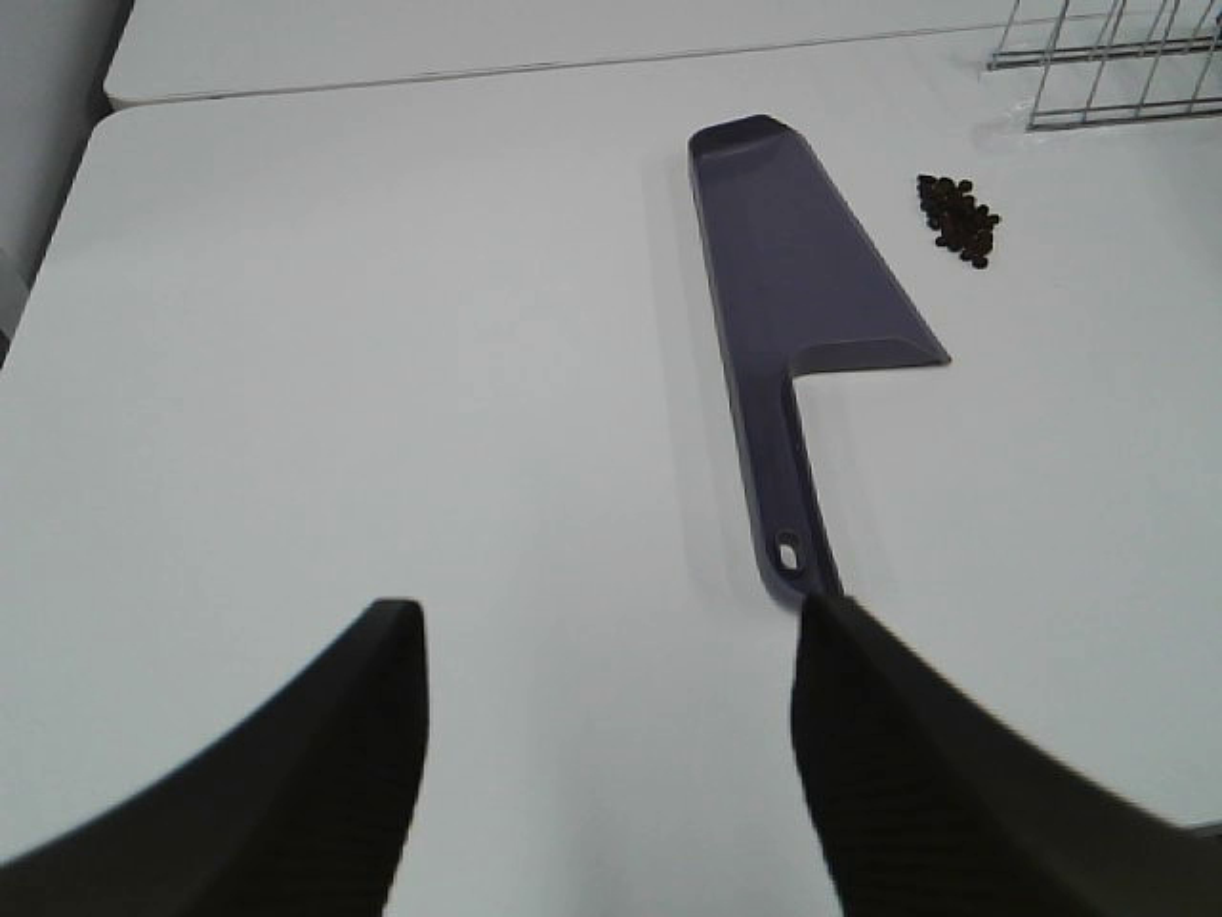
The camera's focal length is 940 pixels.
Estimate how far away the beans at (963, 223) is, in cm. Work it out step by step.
Actual size ≈ 3.8 cm
Edges: (925, 217), (994, 228)
Apparent size = sqrt((994 - 925)^2 + (228 - 217)^2) = 70 px
Distance from the camera = focal length * actual size / apparent size = 940 * 3.8 / 70 = 51.0 cm
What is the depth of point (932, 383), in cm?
48.2
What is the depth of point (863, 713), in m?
0.095
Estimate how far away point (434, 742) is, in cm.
36.9
